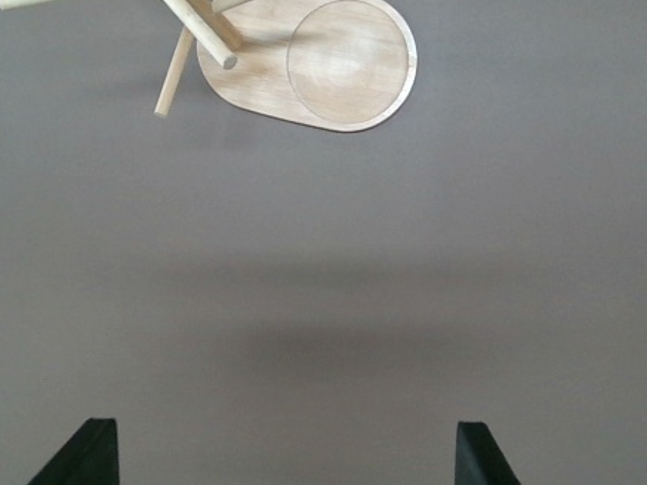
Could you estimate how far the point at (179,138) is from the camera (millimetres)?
584 millimetres
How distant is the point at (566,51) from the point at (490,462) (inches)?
20.7 inches
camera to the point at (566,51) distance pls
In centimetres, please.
55.2 centimetres
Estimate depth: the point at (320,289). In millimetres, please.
603 millimetres
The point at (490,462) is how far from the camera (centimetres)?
12.8 centimetres
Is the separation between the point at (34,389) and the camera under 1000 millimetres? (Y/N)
Y
